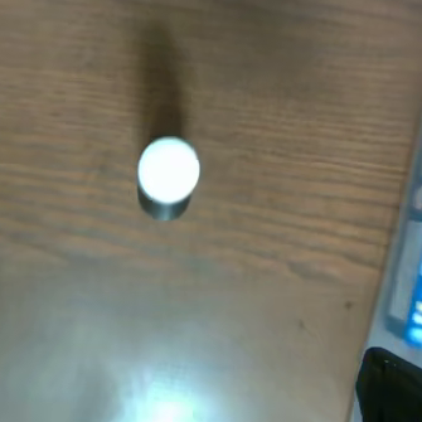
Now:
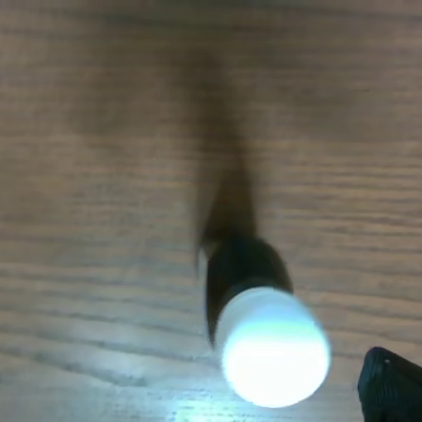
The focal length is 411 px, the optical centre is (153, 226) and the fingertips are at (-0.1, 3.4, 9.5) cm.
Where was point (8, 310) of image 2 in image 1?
out of view
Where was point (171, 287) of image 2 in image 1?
[119, 189]
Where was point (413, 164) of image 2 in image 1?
[294, 116]
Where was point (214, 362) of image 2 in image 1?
[148, 248]
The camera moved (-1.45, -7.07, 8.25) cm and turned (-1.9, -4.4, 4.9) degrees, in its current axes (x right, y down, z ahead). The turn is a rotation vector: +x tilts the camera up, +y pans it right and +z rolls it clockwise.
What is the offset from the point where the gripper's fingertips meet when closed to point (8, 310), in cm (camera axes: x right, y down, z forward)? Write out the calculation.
Match in image 1: out of view, so can't triangulate
Depth: about 23.6 cm
Right of the camera = (x - centre x) * depth / focal length = (8 - 153) * 23.6 / 411 = -8.3 cm
Down from the camera = (y - centre y) * depth / focal length = (310 - 226) * 23.6 / 411 = 4.8 cm
Offset = (right, down, depth) - fingertips = (-8.3, 4.8, 23.6) - (-0.1, 3.4, 9.5) = (-8.2, 1.4, 14.1) cm
Between the fingers? no
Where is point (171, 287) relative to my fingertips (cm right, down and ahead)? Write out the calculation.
Match in image 1: (119, 189)
Lens distortion: small
With the camera's turn undone = (119, 189) rotated by (1.9, 4.4, -4.9) degrees = (147, 177)
Parallax in y = 177 - 287 = -110 px
Pixels from centre = 177 - 226 = -49 px
Depth = (focal length * move down - pixels from centre * move ahead) / parallax = (411 * (-7.07) - (-49) * 8.25) / (-110) = (-2905.77 - (-404.25)) / (-110) = -2501.52 / (-110) = 22.7 cm
Right of the camera = (x - centre x) * depth / focal length = (171 - 153) * 22.7 / 411 = 1.0 cm
Down from the camera = (y - centre y) * depth / focal length = (287 - 226) * 22.7 / 411 = 3.4 cm
Offset = (right, down, depth) - fingertips = (1.0, 3.4, 22.7) - (-0.1, 3.4, 9.5) = (1.1, 0.0, 13.2) cm
Between the fingers? no
